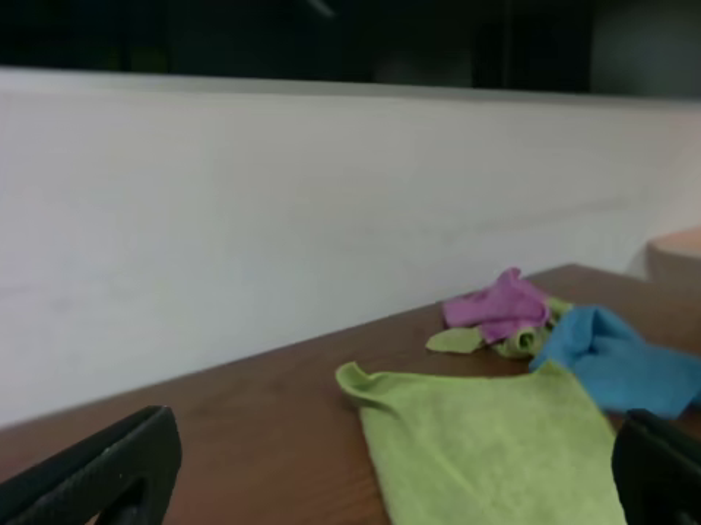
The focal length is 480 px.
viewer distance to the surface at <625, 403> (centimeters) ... 49
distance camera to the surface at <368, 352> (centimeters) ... 69
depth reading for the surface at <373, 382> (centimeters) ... 59
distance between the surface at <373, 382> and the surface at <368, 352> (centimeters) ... 10
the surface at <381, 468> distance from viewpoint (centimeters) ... 44
